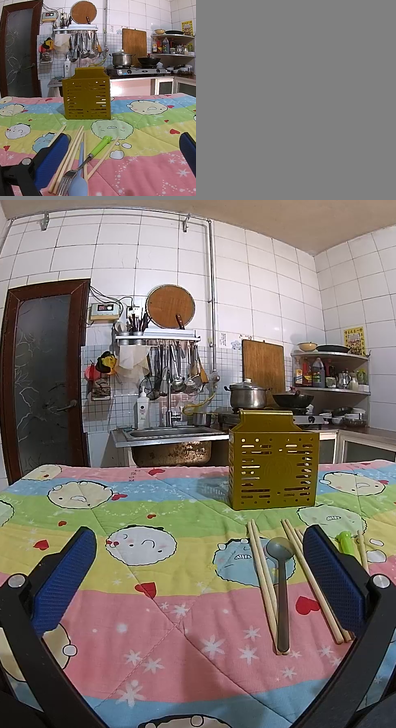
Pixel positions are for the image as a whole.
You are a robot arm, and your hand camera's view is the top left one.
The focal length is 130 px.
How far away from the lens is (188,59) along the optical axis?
1.757 metres

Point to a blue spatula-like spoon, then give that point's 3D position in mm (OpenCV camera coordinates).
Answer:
(79, 186), at (-34, 129, 167)

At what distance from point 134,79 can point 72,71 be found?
2.678 ft

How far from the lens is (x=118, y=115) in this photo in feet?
1.420

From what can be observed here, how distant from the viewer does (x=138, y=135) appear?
30.5 centimetres

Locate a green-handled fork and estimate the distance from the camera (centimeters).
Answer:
(87, 157), 23.9 centimeters

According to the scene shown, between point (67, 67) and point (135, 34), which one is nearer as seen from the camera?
point (67, 67)

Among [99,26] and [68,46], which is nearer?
[68,46]

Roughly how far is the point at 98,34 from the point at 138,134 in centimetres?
170.0

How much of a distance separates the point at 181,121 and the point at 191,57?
2.000 meters

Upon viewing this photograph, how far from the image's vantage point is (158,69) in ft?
5.011

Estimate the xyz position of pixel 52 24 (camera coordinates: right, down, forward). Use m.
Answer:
(-0.651, -0.951, 1.519)

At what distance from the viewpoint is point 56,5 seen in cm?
146.3

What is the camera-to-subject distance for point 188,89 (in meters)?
1.345

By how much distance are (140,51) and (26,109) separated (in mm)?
1859

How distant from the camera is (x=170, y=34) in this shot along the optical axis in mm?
1689

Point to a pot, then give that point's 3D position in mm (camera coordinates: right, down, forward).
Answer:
(122, 58), at (277, -456, 1489)

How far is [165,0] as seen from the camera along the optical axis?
1829mm

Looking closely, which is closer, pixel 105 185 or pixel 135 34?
pixel 105 185

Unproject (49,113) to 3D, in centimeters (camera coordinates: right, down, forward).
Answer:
(-18.5, 5.5, 47.9)
